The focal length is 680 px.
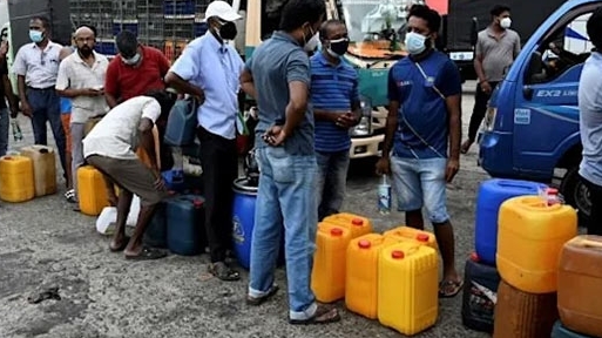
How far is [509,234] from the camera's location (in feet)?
10.6

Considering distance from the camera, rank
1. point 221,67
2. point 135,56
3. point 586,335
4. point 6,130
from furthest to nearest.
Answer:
point 6,130
point 135,56
point 221,67
point 586,335

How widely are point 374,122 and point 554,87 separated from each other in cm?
220

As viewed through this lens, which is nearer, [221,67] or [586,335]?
[586,335]

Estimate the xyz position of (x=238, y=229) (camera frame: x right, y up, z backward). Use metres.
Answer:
(-0.44, -0.43, -4.74)

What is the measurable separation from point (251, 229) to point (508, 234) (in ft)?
6.39

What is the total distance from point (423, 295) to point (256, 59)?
5.21 ft

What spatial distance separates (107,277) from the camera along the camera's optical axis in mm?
4646

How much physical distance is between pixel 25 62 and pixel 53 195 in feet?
4.94

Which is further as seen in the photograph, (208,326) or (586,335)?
(208,326)

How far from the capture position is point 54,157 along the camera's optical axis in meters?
7.10

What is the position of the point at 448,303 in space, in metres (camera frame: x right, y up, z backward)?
(0.90, -0.82, -4.20)

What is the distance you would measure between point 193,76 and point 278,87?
1111mm

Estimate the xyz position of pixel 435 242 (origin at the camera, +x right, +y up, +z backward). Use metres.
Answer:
(0.81, -0.44, -4.13)

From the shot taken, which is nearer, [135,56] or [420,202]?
[420,202]

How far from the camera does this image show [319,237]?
4087 mm

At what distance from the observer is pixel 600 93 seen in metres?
3.39

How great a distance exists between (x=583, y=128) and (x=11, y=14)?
49.6 ft

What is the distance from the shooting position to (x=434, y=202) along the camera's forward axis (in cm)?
417

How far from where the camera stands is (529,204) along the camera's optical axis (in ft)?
10.7

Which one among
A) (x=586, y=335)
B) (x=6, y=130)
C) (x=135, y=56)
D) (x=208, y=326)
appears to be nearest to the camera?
(x=586, y=335)

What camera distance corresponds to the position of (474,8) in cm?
1821

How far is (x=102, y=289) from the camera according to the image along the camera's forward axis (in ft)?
14.6
